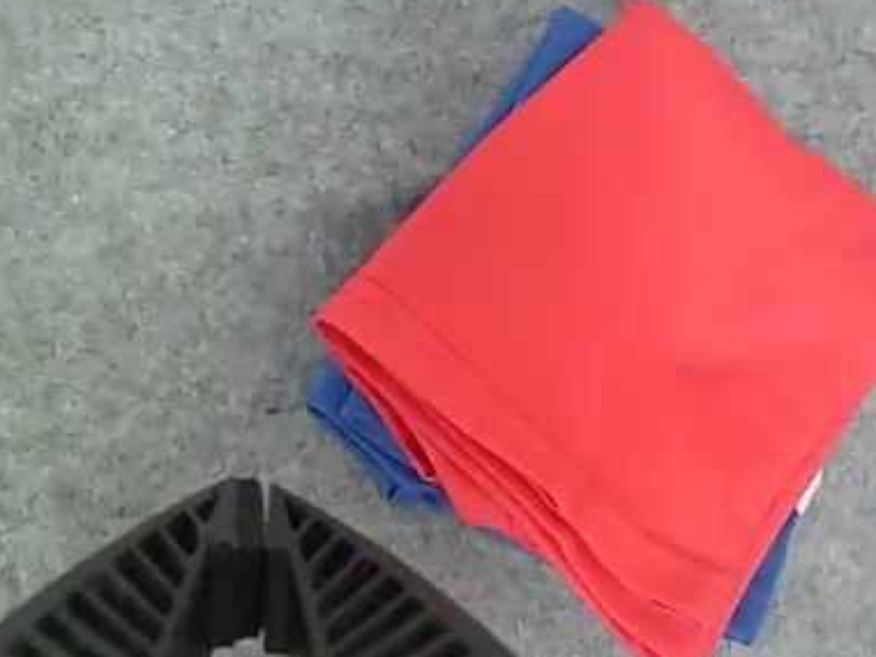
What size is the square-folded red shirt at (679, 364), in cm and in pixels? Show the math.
Real span ~ 14.3 cm
Endpoints: (457, 171), (810, 479)
Span in the image = sqrt((810 - 457)**2 + (479 - 171)**2) = 468 px
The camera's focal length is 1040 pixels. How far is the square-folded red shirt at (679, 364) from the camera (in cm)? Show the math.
Distance from the camera = focal length * real span / span in the image = 1040 * 14.3 / 468 = 31.8 cm
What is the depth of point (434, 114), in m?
0.35
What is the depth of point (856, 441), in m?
0.37
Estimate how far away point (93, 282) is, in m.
0.32
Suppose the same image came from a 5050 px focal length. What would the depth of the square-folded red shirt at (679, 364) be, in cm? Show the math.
Distance from the camera = focal length * real span / span in the image = 5050 * 14.3 / 468 = 154.3 cm
